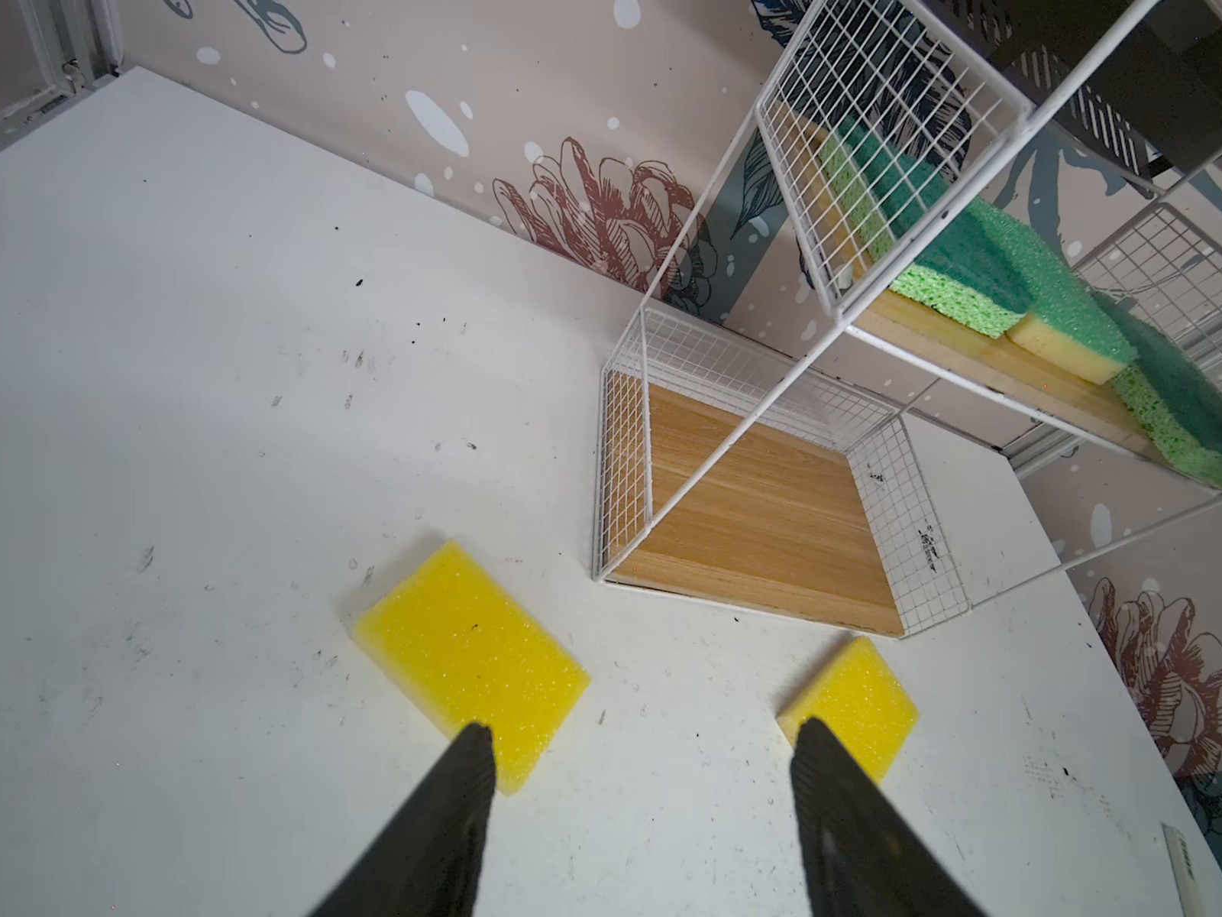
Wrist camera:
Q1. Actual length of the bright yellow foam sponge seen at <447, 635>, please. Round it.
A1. 11 centimeters

